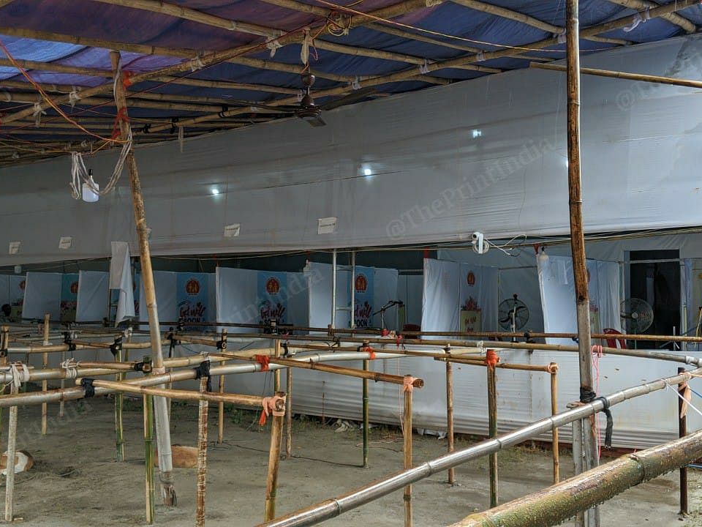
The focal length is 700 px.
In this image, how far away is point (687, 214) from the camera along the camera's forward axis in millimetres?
7065

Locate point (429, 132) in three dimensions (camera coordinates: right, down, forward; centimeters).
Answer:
(101, -168, 895)

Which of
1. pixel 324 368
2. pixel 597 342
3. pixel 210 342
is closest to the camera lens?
pixel 324 368

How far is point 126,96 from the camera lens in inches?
313

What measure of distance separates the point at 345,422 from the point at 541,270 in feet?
10.9

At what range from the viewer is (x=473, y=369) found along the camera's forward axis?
8.31 m

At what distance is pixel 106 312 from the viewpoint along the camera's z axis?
13.9 metres

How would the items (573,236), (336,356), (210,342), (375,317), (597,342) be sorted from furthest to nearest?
(375,317) > (597,342) > (210,342) > (336,356) > (573,236)

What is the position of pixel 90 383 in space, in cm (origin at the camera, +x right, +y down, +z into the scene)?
(-155, 71, 417)

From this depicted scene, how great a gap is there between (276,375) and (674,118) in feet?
16.0

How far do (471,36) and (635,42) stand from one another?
2022 mm

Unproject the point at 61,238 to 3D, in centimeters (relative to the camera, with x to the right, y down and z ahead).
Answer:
(-542, -47, 1314)

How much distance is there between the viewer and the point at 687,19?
6.76m

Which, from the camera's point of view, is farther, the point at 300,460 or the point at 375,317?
the point at 375,317

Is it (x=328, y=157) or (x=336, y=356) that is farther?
(x=328, y=157)

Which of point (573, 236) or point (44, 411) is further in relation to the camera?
point (44, 411)

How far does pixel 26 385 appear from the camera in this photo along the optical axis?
12.1m

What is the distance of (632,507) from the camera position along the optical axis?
5.84m

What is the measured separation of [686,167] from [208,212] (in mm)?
7057

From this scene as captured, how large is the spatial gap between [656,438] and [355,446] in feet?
10.8

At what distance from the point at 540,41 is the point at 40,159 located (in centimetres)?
1024

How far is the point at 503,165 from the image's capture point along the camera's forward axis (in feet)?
27.2

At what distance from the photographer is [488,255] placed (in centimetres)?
1206
